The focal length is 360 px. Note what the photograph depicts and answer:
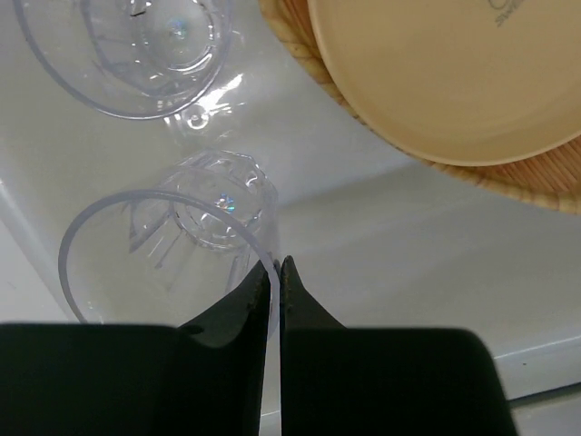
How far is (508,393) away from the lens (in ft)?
1.233

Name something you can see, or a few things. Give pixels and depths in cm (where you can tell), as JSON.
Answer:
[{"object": "woven tray", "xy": [517, 177], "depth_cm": 22.1}, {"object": "clear cup", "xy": [164, 250]}]

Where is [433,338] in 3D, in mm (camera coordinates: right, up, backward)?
(14, -11, -34)

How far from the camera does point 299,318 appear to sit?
0.082m

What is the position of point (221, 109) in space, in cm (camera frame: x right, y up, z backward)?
(-4.7, 7.7, -24.4)

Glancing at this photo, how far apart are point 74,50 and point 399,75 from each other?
0.202 metres

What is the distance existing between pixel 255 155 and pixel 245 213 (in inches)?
1.70

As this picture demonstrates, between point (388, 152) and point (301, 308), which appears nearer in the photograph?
point (301, 308)

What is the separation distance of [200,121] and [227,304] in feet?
0.604

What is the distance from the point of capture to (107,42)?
221 mm

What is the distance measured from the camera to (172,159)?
0.254 m

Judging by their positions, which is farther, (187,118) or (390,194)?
(390,194)

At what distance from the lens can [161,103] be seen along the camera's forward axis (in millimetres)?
236

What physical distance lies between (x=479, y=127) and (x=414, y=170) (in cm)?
6.1

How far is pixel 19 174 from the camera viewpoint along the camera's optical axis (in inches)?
10.00

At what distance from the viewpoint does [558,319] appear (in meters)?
0.193

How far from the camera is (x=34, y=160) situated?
0.251 metres

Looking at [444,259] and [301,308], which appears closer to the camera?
[301,308]
